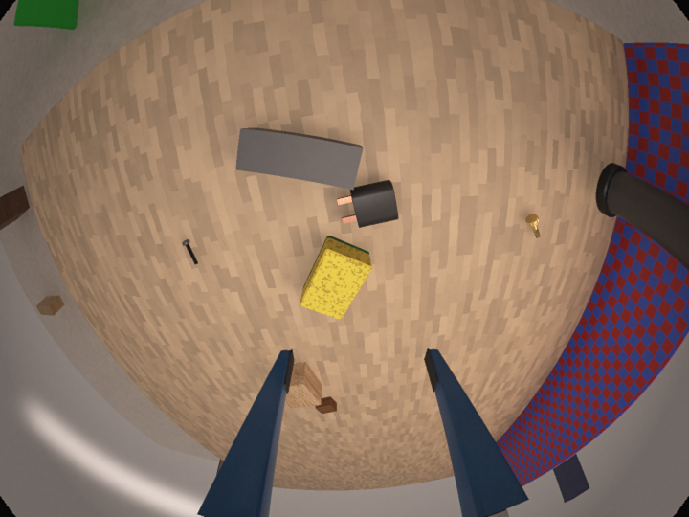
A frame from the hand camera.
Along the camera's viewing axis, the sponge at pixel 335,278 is 29 cm out.
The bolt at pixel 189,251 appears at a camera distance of 30 cm.
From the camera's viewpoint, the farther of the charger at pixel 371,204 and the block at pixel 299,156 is the charger.
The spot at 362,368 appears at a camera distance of 43 cm.
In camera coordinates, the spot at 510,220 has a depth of 29 cm.
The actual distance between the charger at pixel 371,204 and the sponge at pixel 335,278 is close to 9 cm.
